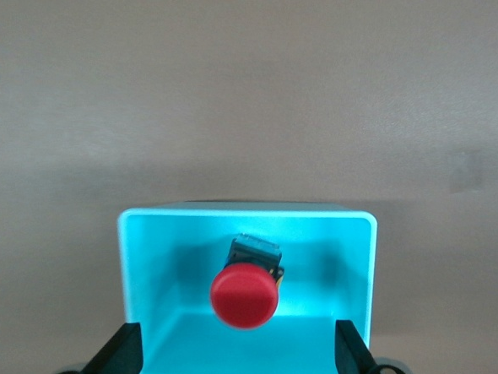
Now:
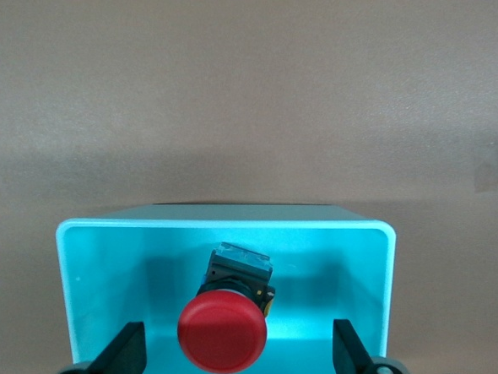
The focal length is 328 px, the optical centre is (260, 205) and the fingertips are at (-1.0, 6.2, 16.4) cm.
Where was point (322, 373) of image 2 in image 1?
[320, 342]
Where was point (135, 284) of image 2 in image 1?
[169, 267]
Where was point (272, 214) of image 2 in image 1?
[282, 207]
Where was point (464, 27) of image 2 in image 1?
[438, 60]
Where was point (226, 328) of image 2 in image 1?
[247, 292]
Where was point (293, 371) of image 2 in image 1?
[297, 339]
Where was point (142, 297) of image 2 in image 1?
[173, 278]
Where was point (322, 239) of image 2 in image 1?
[321, 230]
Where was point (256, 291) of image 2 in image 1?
[269, 270]
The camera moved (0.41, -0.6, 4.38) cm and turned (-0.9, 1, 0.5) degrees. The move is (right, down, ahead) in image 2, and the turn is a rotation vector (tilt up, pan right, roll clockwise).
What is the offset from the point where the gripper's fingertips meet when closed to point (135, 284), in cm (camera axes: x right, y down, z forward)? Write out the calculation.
In image 1: (169, 267)
Lens distortion: small
Corrected for the turn = (169, 267) rotated by (0.9, -1, -0.5) degrees = (164, 263)
Disparity in x = 164 - 135 = 29 px
Pixels from centre = 164 - 260 = -96 px
Depth = (focal length * move right - pixels from centre * move ahead) / disparity = (328 * 0.41 - (-96) * 4.38) / 29 = (134.48 - (-420.48)) / 29 = 554.96 / 29 = 19.1 cm
Right of the camera: about -7.4 cm
Down from the camera: about 4.7 cm
Offset = (right, down, depth) - fingertips = (-7.4, 4.7, 19.1) - (-1.0, 6.2, 16.4) = (-6.4, -1.5, 2.7) cm
Between the fingers? no
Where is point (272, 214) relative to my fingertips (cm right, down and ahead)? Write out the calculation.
In image 1: (282, 207)
Lens distortion: small
Corrected for the turn = (282, 207) rotated by (0.9, -1, -0.5) degrees = (276, 202)
Disparity in y = 202 - 214 = -12 px
Pixels from centre = 202 - 205 = -3 px
Depth = (focal length * move down - pixels from centre * move ahead) / disparity = (328 * (-0.6) - (-3) * 4.38) / (-12) = (-196.8 - (-13.14)) / (-12) = -183.66 / (-12) = 15.3 cm
Right of the camera = (x - centre x) * depth / focal length = (272 - 260) * 15.3 / 328 = 0.6 cm
Down from the camera = (y - centre y) * depth / focal length = (214 - 205) * 15.3 / 328 = 0.4 cm
Offset = (right, down, depth) - fingertips = (0.6, 0.4, 15.3) - (-1.0, 6.2, 16.4) = (1.6, -5.8, -1.1) cm
Between the fingers? no
